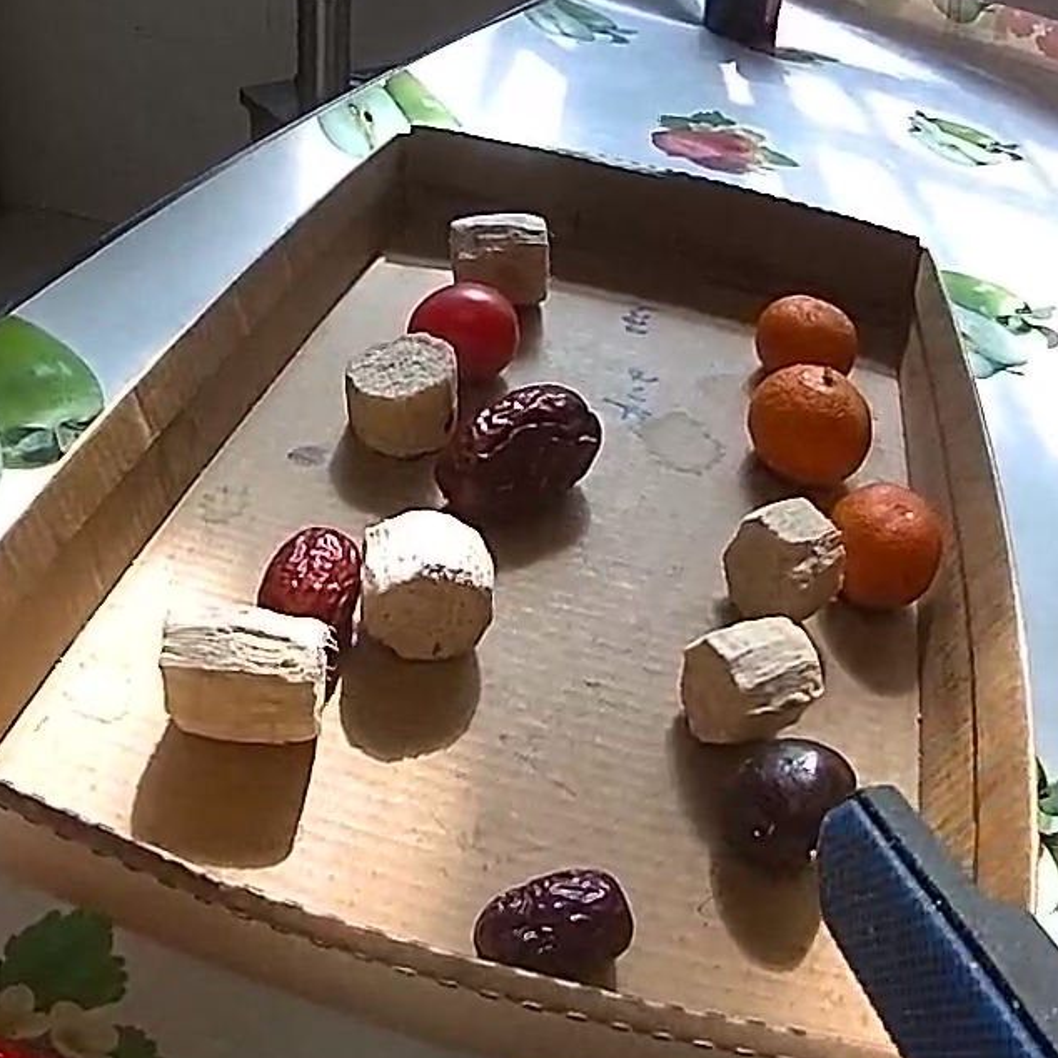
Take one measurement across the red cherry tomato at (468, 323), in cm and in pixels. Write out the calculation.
True size ≈ 2.9 cm
Endpoints: (434, 292), (510, 360)
Apparent size = √((510 − 434)² + (360 − 292)²) = 102 px
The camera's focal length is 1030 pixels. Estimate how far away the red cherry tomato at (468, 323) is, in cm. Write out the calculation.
Distance = focal length × true size / apparent size = 1030 × 2.9 / 102 = 29.3 cm
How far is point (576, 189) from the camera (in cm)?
36.1
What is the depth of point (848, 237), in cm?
33.4
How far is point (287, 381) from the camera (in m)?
0.306
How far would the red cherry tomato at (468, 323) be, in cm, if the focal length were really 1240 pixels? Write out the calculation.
Distance = focal length × true size / apparent size = 1240 × 2.9 / 102 = 35.3 cm
